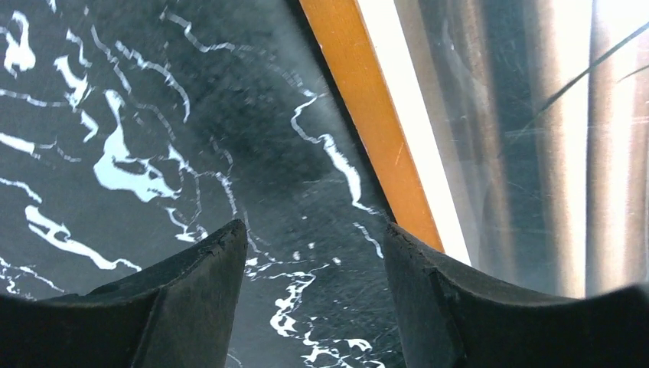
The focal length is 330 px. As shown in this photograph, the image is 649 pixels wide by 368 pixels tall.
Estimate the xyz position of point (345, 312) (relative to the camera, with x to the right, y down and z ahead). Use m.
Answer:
(0.021, 0.094, 0.249)

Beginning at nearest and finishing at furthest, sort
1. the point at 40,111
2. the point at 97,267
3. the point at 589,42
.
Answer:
the point at 40,111 < the point at 589,42 < the point at 97,267

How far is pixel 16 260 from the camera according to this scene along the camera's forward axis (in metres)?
0.17

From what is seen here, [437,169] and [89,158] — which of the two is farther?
[437,169]

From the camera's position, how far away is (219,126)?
15.8cm

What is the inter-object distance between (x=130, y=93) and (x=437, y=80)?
0.14 m

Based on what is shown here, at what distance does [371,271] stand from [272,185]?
10.0 cm

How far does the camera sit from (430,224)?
0.691ft

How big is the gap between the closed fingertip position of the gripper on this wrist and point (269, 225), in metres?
0.05

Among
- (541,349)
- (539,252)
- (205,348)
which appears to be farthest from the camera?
(539,252)

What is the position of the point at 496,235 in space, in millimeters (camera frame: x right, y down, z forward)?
(122, 33, 226)

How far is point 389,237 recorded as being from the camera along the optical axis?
0.443 ft

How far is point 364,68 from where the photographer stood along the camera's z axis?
15.6 cm

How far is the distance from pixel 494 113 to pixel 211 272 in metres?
0.17

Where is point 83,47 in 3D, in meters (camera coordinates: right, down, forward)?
(-0.094, -0.056, 0.131)

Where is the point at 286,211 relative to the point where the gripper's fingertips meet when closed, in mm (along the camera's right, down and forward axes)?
(-16, -3, 42)

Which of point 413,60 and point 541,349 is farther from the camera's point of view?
point 413,60

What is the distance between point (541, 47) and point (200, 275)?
18.5 cm

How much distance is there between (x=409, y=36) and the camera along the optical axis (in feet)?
0.50

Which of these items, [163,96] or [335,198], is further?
[335,198]

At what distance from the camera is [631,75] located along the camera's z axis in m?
0.17

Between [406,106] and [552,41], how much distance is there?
0.250 ft

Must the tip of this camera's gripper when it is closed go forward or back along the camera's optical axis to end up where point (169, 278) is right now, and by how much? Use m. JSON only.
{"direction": "back", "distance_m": 0.067}

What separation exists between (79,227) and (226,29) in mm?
125

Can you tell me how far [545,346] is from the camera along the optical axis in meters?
0.05

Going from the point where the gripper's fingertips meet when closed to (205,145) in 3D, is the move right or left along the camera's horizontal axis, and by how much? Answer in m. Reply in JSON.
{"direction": "left", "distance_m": 0.053}

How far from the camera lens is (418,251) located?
0.341 ft
